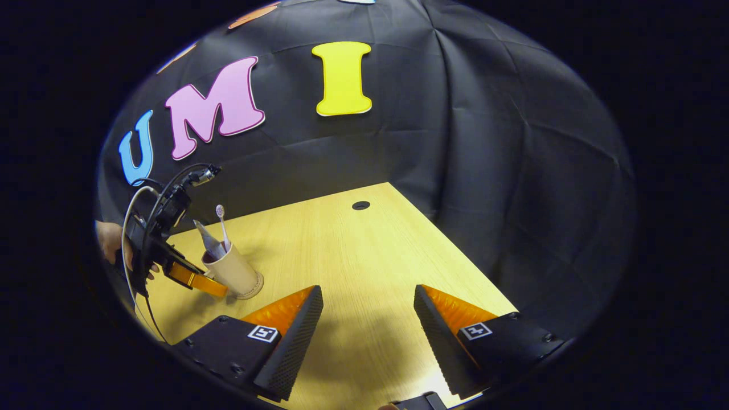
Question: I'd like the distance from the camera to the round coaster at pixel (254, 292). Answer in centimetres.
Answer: 27.5 centimetres

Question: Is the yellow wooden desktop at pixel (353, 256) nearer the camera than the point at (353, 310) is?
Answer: no

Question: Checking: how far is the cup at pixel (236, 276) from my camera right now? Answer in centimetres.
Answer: 25.7 centimetres

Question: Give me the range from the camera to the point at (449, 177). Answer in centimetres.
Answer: 59.0 centimetres

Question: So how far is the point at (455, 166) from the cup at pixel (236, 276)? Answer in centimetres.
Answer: 69.0 centimetres

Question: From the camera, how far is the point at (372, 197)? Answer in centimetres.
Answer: 57.9 centimetres

